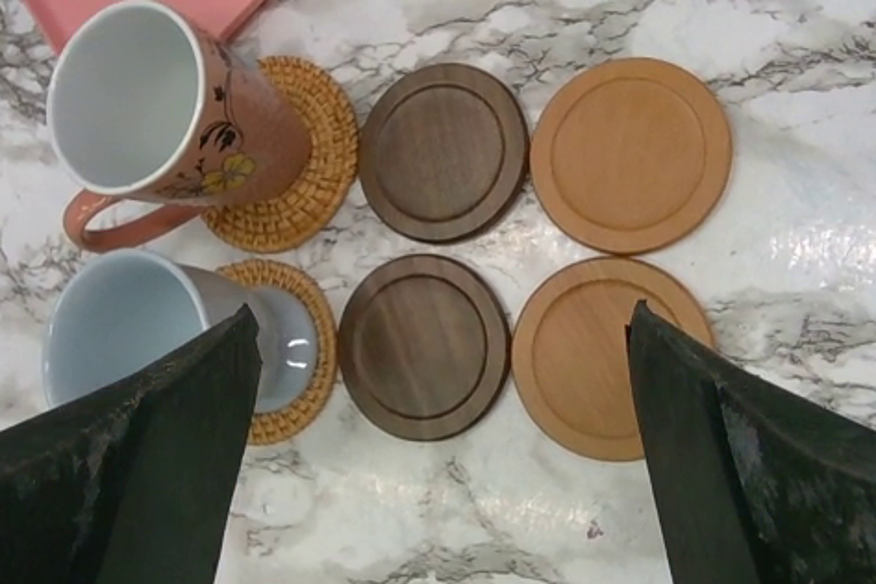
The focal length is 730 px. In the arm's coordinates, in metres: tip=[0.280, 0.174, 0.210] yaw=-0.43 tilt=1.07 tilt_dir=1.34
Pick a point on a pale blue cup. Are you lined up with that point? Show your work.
Pale blue cup: at (136, 306)
Going straight down, the gripper lands at: (600, 344)
Offset right in the image: about -0.193 m
Offset up in the image: about 0.019 m
Image right, in the arm's axes = (cos(yaw), sin(yaw)) = (cos(-0.43), sin(-0.43)) = (0.909, -0.417)
Image up, in the arm's axes = (-sin(yaw), cos(yaw)) = (0.417, 0.909)
Move = offset right * image right + offset up * image up = -0.193 * (0.909, -0.417) + 0.019 * (0.417, 0.909) = (-0.168, 0.098) m
Goal = tip + move = (0.280, 0.174) + (-0.168, 0.098) = (0.112, 0.272) m
Distance to move = sqrt((-0.168)^2 + 0.098^2) = 0.194 m
Lined up (within 0.02 m)? 0.194 >= 0.02, so no
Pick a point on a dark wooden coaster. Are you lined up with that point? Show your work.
Dark wooden coaster: at (423, 330)
Going straight down, the gripper lands at: (600, 344)
Offset right in the image: about -0.085 m
Offset up in the image: about 0.008 m
Image right, in the arm's axes = (cos(yaw), sin(yaw)) = (cos(-0.43), sin(-0.43)) = (0.909, -0.417)
Image up, in the arm's axes = (-sin(yaw), cos(yaw)) = (0.417, 0.909)
Move = offset right * image right + offset up * image up = -0.085 * (0.909, -0.417) + 0.008 * (0.417, 0.909) = (-0.074, 0.043) m
Goal = tip + move = (0.280, 0.174) + (-0.074, 0.043) = (0.206, 0.217) m
Distance to move = sqrt((-0.074)^2 + 0.043^2) = 0.086 m
Lined up (within 0.02 m)? 0.086 >= 0.02, so no
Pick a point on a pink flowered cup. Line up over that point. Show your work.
Pink flowered cup: at (160, 117)
Going straight down, the gripper lands at: (600, 344)
Offset right in the image: about -0.196 m
Offset up in the image: about 0.110 m
Image right, in the arm's axes = (cos(yaw), sin(yaw)) = (cos(-0.43), sin(-0.43)) = (0.909, -0.417)
Image up, in the arm's axes = (-sin(yaw), cos(yaw)) = (0.417, 0.909)
Move = offset right * image right + offset up * image up = -0.196 * (0.909, -0.417) + 0.110 * (0.417, 0.909) = (-0.132, 0.182) m
Goal = tip + move = (0.280, 0.174) + (-0.132, 0.182) = (0.148, 0.356) m
Distance to move = sqrt((-0.132)^2 + 0.182^2) = 0.225 m
Lined up before moving (within 0.02 m)? 0.225 >= 0.02, so no
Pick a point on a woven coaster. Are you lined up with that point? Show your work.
Woven coaster: at (275, 225)
Going straight down, the gripper lands at: (600, 344)
Offset right in the image: about -0.169 m
Offset up in the image: about 0.066 m
Image right, in the arm's axes = (cos(yaw), sin(yaw)) = (cos(-0.43), sin(-0.43)) = (0.909, -0.417)
Image up, in the arm's axes = (-sin(yaw), cos(yaw)) = (0.417, 0.909)
Move = offset right * image right + offset up * image up = -0.169 * (0.909, -0.417) + 0.066 * (0.417, 0.909) = (-0.126, 0.130) m
Goal = tip + move = (0.280, 0.174) + (-0.126, 0.130) = (0.154, 0.304) m
Distance to move = sqrt((-0.126)^2 + 0.130^2) = 0.181 m
Lined up (within 0.02 m)? 0.181 >= 0.02, so no
